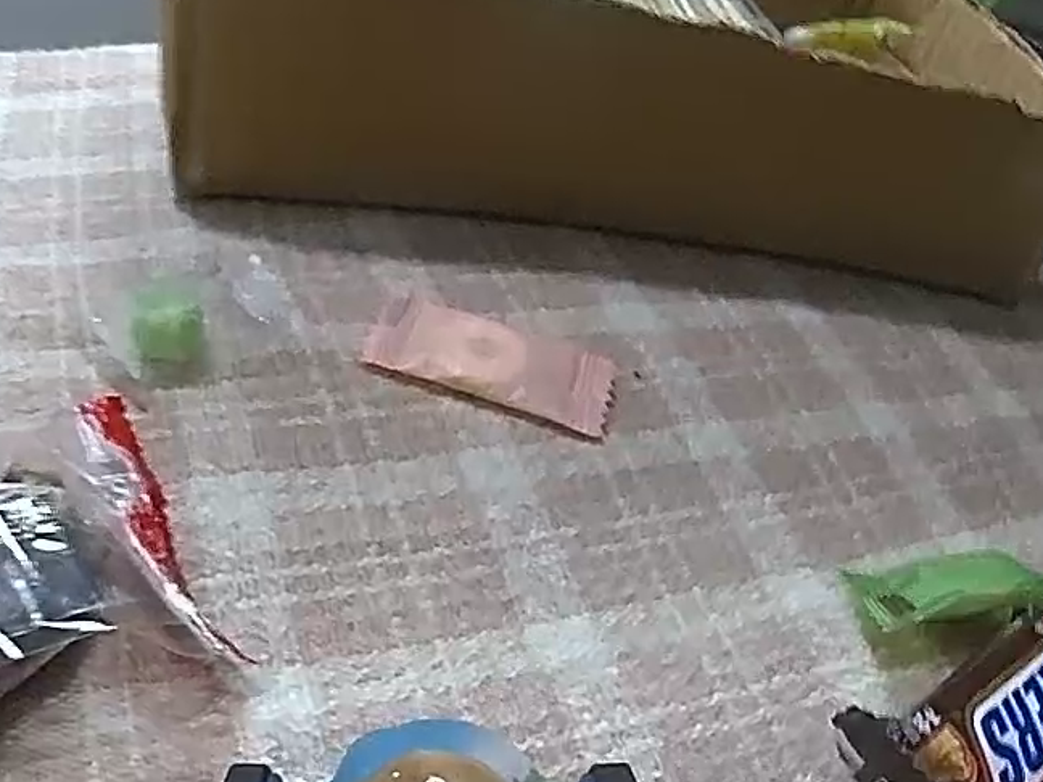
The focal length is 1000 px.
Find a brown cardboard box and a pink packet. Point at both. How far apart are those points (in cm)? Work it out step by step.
Brown cardboard box: pixel (346, 52), depth ≈ 19.1 cm
Pink packet: pixel (427, 341), depth ≈ 19.5 cm
Gap in the image plane ≈ 6.5 cm
Depth gap = 19.5 - 19.1 = 0.4 cm
Distance = sqrt(gap in the image plane^2 + depth gap^2) = sqrt(6.5^2 + 0.4^2) = 6.5 cm
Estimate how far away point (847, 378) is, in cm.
21.9
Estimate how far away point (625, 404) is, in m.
0.198
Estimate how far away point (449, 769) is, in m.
0.122
